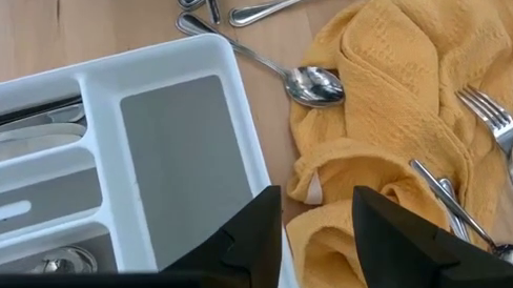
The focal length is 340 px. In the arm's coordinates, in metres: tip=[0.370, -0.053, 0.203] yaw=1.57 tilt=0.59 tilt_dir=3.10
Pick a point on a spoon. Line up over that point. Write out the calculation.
Spoon: at (312, 85)
Spot straight below the gripper: (292, 217)
Error right in the picture ≈ 0.022 m
Error up in the picture ≈ 0.119 m
Picture right, in the arm's axes = (cos(yaw), sin(yaw)) = (cos(1.57), sin(1.57)) = (0.001, 1.000)
Picture up, in the arm's axes = (-sin(yaw), cos(yaw)) = (-1.000, 0.001)
Move = error right · picture right + error up · picture up = 0.022 · (0.001, 1.000) + 0.119 · (-1.000, 0.001) = (-0.119, 0.022) m
Target = tip + move = (0.370, -0.053) + (-0.119, 0.022) = (0.251, -0.031) m
Length of the move = √((-0.119)² + 0.022²) = 0.121 m
Already lined up (within 0.02 m)? 0.121 ≥ 0.02, so no
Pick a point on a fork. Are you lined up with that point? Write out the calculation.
Fork: at (497, 119)
Spot straight below the gripper: (292, 217)
Error right in the picture ≈ 0.191 m
Error up in the picture ≈ 0.088 m
Picture right, in the arm's axes = (cos(yaw), sin(yaw)) = (cos(1.57), sin(1.57)) = (0.001, 1.000)
Picture up, in the arm's axes = (-sin(yaw), cos(yaw)) = (-1.000, 0.001)
Move = error right · picture right + error up · picture up = 0.191 · (0.001, 1.000) + 0.088 · (-1.000, 0.001) = (-0.088, 0.191) m
Target = tip + move = (0.370, -0.053) + (-0.088, 0.191) = (0.282, 0.138) m
Length of the move = √((-0.088)² + 0.191²) = 0.210 m
Lined up (within 0.02 m)? 0.210 ≥ 0.02, so no
